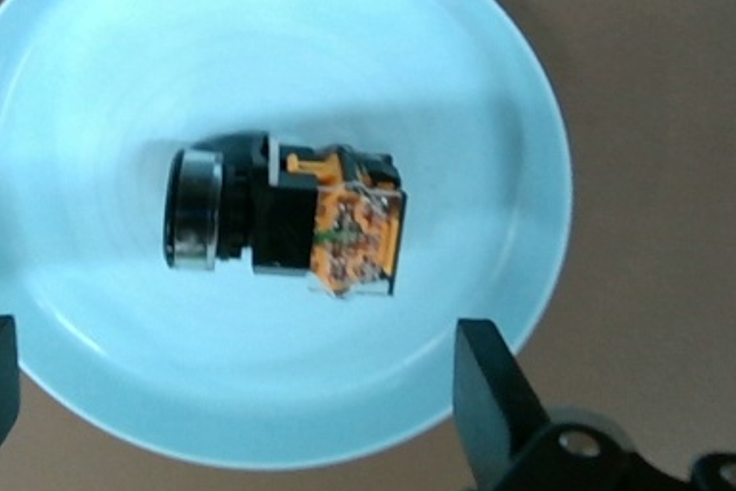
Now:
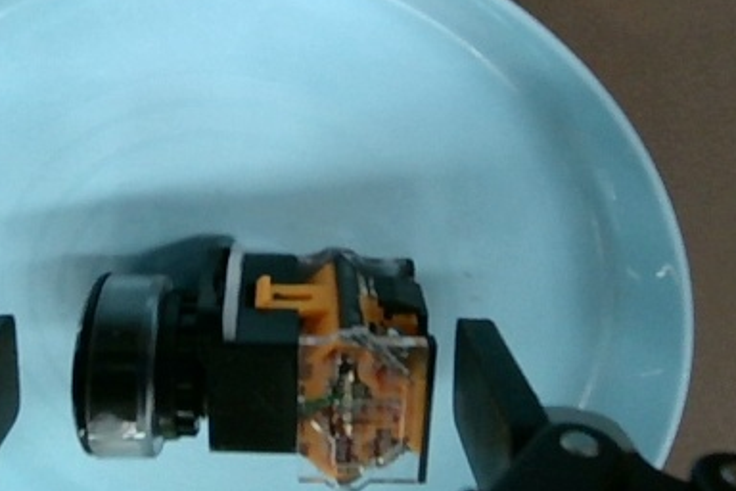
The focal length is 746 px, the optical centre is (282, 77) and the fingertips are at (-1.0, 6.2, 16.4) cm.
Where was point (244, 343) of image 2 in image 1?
[282, 188]
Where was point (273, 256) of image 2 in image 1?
[296, 147]
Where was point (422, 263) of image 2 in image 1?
[397, 158]
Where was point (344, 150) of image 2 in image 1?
[350, 74]
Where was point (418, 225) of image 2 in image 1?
[397, 131]
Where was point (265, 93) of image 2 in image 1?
[300, 31]
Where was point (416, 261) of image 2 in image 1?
[393, 156]
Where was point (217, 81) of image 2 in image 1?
[267, 21]
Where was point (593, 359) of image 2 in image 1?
[507, 233]
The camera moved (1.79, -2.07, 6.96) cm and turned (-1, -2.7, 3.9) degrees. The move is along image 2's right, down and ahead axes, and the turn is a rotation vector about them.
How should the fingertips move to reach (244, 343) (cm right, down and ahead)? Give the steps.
In image 1: (282, 188)
Lens distortion: small
Without the rotation = (282, 188) rotated by (1, 2.7, -3.9) degrees = (324, 173)
Shift in y = 173 - 343 = -170 px
Pixels from centre = 173 - 77 = 96 px
Depth = (focal length * move down - pixels from centre * move ahead) / shift = (746 * (-2.07) - 96 * 6.96) / (-170) = (-1544.22 - 668.16) / (-170) = -2212.38 / (-170) = 13.0 cm
Right of the camera = (x - centre x) * depth / focal length = (244 - 282) * 13.0 / 746 = -0.7 cm
Down from the camera = (y - centre y) * depth / focal length = (343 - 77) * 13.0 / 746 = 4.6 cm
Offset = (right, down, depth) - fingertips = (-0.7, 4.6, 13.0) - (-1.0, 6.2, 16.4) = (0.3, -1.6, -3.4) cm
Would the fingertips close on that exact spot? no
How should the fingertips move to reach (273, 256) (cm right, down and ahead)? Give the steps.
In image 1: (296, 147)
Lens distortion: small
Without the rotation = (296, 147) rotated by (1, 2.7, -3.9) degrees = (335, 132)
Shift in y = 132 - 256 = -124 px
Pixels from centre = 132 - 77 = 55 px
Depth = (focal length * move down - pixels from centre * move ahead) / shift = (746 * (-2.07) - 55 * 6.96) / (-124) = (-1544.22 - 382.8) / (-124) = -1927.02 / (-124) = 15.5 cm
Right of the camera = (x - centre x) * depth / focal length = (273 - 282) * 15.5 / 746 = -0.2 cm
Down from the camera = (y - centre y) * depth / focal length = (256 - 77) * 15.5 / 746 = 3.7 cm
Offset = (right, down, depth) - fingertips = (-0.2, 3.7, 15.5) - (-1.0, 6.2, 16.4) = (0.8, -2.5, -0.9) cm
Would the fingertips close on that exact spot? no
